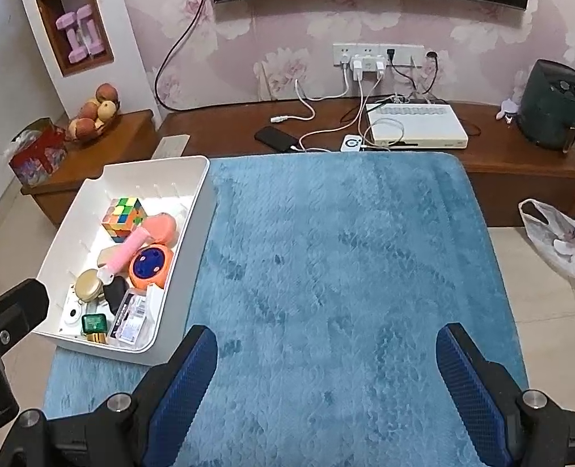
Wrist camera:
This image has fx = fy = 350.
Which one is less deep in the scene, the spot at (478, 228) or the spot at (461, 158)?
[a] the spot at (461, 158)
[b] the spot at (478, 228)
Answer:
[b] the spot at (478, 228)
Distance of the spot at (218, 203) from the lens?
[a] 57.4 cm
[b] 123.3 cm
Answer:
[a] 57.4 cm
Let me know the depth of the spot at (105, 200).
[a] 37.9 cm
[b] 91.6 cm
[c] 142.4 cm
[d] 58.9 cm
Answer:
[d] 58.9 cm
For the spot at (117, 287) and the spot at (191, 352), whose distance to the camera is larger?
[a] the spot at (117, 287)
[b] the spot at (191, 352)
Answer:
[a] the spot at (117, 287)
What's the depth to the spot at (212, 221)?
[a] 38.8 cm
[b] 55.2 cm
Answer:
[b] 55.2 cm
